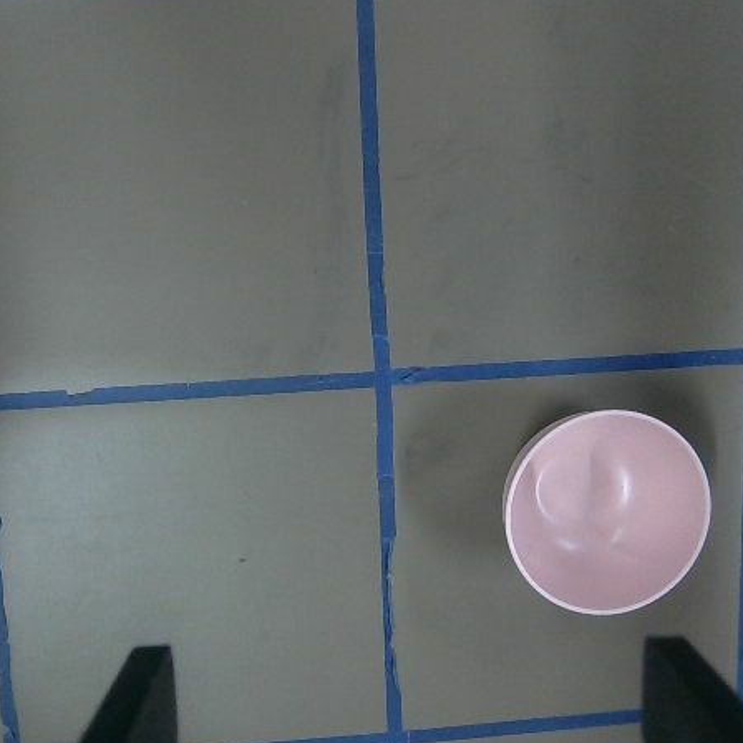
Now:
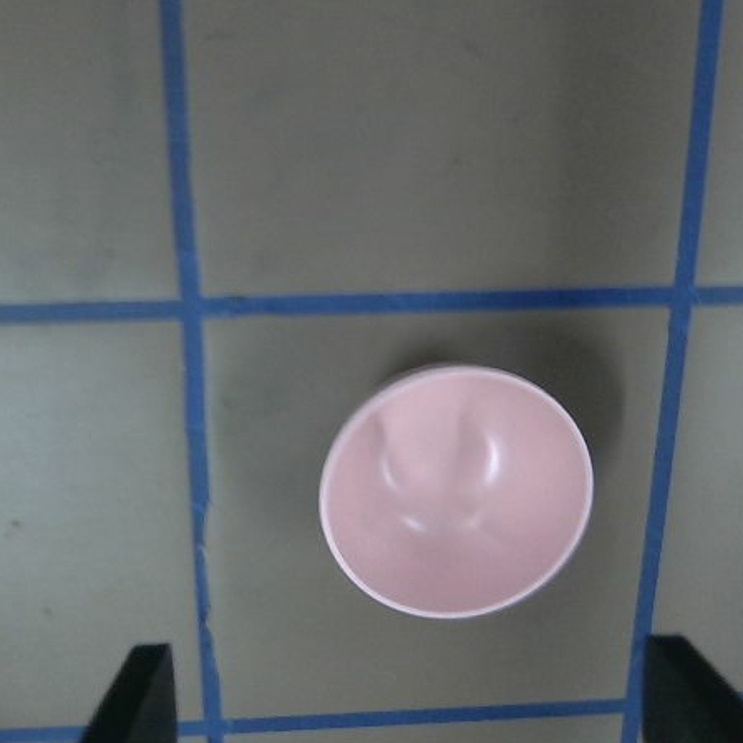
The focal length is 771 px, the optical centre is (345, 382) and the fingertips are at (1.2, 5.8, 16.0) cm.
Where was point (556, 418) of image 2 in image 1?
[677, 447]
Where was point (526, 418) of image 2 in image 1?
[650, 451]
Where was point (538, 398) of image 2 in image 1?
[662, 431]
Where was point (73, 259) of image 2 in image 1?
[296, 343]
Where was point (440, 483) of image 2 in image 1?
[580, 511]
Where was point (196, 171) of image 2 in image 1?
[388, 274]
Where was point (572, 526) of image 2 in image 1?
[696, 535]
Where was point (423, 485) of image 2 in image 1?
[567, 513]
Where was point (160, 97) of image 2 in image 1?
[362, 222]
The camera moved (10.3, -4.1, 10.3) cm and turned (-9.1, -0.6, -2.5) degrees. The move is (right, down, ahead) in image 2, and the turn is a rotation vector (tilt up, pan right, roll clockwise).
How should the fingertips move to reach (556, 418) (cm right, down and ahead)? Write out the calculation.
Match in image 1: (677, 447)
Lens distortion: small
Without the rotation = (677, 447) rotated by (9.1, 0.6, 2.5) degrees = (685, 339)
Disparity in x = 685 - 556 = 129 px
Pixels from centre = 685 - 345 = 340 px
Depth = (focal length × move right - pixels from centre × move ahead) / disparity = (771 × 10.3 - 340 × 10.3) / 129 = (7941.3 - 3502) / 129 = 4439.3 / 129 = 34.4 cm
Right of the camera = (x - centre x) × depth / focal length = (556 - 345) × 34.4 / 771 = 9.4 cm
Down from the camera = (y - centre y) × depth / focal length = (418 - 382) × 34.4 / 771 = 1.6 cm
Offset = (right, down, depth) - fingertips = (9.4, 1.6, 34.4) - (1.2, 5.8, 16.0) = (8.2, -4.2, 18.4) cm
Is that point where the fingertips would close? no
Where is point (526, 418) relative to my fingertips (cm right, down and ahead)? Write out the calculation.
Match in image 1: (650, 451)
Lens distortion: small
Without the rotation = (650, 451) rotated by (9.1, 0.6, 2.5) degrees = (658, 342)
Disparity in x = 658 - 526 = 132 px
Pixels from centre = 658 - 345 = 313 px
Depth = (focal length × move right - pixels from centre × move ahead) / disparity = (771 × 10.3 - 313 × 10.3) / 132 = (7941.3 - 3223.9) / 132 = 4717.4 / 132 = 35.7 cm
Right of the camera = (x - centre x) × depth / focal length = (526 - 345) × 35.7 / 771 = 8.4 cm
Down from the camera = (y - centre y) × depth / focal length = (418 - 382) × 35.7 / 771 = 1.7 cm
Offset = (right, down, depth) - fingertips = (8.4, 1.7, 35.7) - (1.2, 5.8, 16.0) = (7.2, -4.1, 19.7) cm
Is that point where the fingertips would close? no
